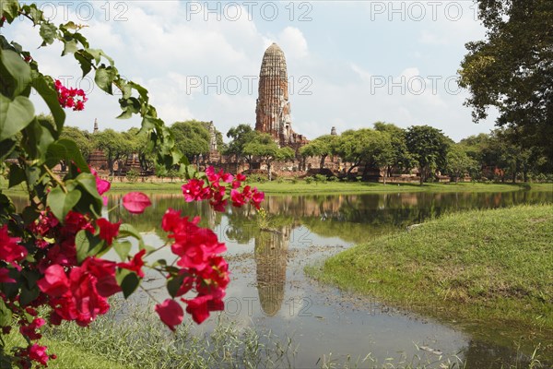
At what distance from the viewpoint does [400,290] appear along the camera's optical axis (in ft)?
32.6

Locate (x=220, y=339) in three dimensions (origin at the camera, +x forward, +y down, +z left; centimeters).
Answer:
(691, 232, 83)

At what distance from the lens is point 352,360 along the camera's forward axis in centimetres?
665

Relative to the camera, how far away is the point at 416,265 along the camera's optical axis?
1070cm

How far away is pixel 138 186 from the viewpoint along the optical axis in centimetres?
4247

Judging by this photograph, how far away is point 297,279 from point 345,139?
48577 millimetres

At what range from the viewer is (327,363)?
21.5 ft

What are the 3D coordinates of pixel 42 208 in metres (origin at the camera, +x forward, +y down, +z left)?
(1.63, 0.08, 0.82)

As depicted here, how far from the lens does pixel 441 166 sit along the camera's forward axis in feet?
183

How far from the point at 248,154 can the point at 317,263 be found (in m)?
49.6

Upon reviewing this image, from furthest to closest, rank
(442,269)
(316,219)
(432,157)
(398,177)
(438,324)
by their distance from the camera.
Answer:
(398,177) > (432,157) > (316,219) > (442,269) > (438,324)

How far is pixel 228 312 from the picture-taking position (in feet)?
28.5

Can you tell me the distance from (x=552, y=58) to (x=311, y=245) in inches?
353

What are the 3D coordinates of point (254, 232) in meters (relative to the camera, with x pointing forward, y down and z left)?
(18.69, 1.92, 0.87)

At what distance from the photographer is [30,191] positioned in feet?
5.14

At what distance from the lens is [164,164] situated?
235cm

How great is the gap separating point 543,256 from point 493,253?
0.97 metres

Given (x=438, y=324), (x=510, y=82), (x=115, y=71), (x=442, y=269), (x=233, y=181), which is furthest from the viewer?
(x=510, y=82)

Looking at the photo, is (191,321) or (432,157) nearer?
(191,321)

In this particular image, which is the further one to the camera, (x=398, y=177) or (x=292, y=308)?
(x=398, y=177)

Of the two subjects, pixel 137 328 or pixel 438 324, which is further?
pixel 438 324

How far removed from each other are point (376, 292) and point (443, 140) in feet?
161

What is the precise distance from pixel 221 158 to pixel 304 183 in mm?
24061
